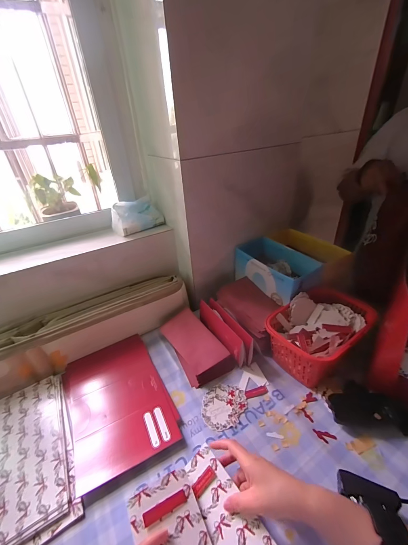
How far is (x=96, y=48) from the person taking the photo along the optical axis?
0.56 metres

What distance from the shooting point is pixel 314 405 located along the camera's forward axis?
0.47 meters

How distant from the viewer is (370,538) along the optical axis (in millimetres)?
273

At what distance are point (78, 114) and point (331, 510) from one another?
1.59m

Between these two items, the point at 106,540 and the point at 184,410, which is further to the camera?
the point at 184,410

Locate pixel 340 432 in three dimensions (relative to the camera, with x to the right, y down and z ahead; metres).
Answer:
(0.240, 0.281, 0.431)

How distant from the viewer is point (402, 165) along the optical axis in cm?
69.7

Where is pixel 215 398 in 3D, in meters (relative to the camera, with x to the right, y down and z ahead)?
(0.025, 0.255, 0.499)

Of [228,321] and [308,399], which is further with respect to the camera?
[228,321]

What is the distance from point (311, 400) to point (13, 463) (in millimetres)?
537

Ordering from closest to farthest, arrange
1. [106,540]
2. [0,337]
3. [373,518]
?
[373,518]
[106,540]
[0,337]

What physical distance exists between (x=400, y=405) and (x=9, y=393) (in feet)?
2.55

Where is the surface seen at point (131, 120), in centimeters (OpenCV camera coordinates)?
(-19.0, -40.2, 65.1)

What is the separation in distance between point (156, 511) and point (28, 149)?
3.255 ft

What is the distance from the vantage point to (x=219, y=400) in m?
0.49

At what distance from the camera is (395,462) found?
1.275ft

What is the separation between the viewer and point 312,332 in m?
0.52

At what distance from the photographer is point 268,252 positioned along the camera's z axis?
735 millimetres

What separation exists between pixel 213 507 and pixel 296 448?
165 mm

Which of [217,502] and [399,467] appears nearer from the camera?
[217,502]

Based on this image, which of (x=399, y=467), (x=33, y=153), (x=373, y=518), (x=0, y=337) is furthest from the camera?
(x=33, y=153)

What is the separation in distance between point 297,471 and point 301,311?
29.0 centimetres

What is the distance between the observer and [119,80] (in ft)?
1.98
